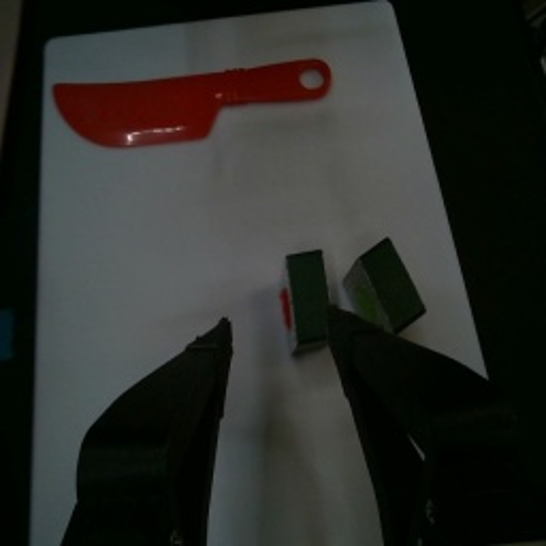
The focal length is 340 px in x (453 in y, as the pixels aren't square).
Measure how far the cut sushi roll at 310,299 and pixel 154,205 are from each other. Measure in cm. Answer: 11.8 centimeters
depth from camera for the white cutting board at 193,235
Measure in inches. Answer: 8.7 inches
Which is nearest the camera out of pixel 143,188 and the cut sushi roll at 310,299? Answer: the cut sushi roll at 310,299
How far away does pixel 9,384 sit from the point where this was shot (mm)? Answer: 197 millimeters
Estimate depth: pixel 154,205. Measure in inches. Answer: 8.8 inches
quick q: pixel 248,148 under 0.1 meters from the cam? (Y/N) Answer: N
